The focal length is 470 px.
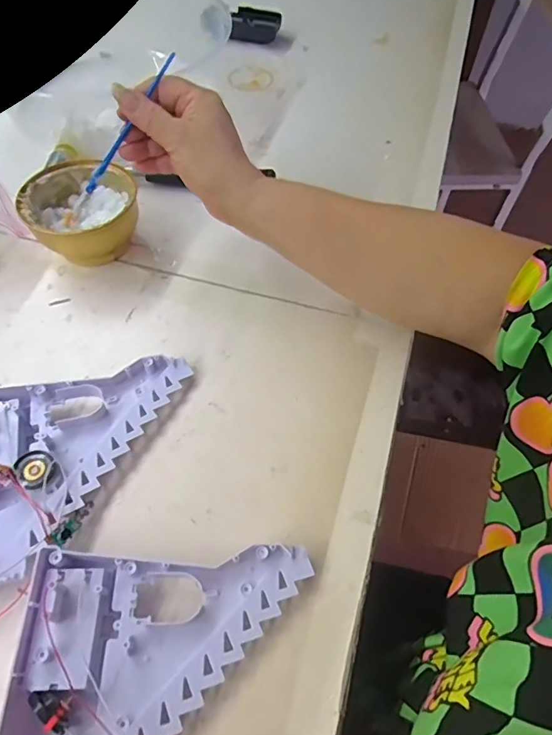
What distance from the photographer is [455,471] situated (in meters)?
0.77

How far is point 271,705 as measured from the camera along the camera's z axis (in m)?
0.26

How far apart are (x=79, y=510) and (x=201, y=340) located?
0.16 metres

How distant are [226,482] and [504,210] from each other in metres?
1.04

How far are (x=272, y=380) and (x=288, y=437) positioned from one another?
5.0 cm

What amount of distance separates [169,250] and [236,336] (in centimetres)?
12.0

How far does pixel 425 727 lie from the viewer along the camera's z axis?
0.774ft

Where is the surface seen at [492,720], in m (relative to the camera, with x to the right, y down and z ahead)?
(0.098, 0.160, 0.215)

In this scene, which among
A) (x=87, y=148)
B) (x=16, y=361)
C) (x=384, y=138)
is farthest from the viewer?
(x=384, y=138)

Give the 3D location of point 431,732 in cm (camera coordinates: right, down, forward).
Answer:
(7.6, 17.8, 23.2)

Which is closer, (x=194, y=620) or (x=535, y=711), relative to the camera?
(x=535, y=711)

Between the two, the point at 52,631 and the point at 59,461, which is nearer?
the point at 52,631

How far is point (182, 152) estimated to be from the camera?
34.0 centimetres

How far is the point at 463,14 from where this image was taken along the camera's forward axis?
722mm

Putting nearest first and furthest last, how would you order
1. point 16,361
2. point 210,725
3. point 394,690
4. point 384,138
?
point 210,725, point 394,690, point 16,361, point 384,138

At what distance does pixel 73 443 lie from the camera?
13.04 inches

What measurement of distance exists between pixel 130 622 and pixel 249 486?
107 millimetres

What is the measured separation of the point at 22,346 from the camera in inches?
15.43

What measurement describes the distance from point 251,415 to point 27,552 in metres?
0.17

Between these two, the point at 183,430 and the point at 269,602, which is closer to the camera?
the point at 269,602

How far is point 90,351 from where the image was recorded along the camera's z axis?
0.39m

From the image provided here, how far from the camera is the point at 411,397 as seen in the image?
42.82 inches

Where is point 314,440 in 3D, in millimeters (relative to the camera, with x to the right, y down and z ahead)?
(28, 54, 350)
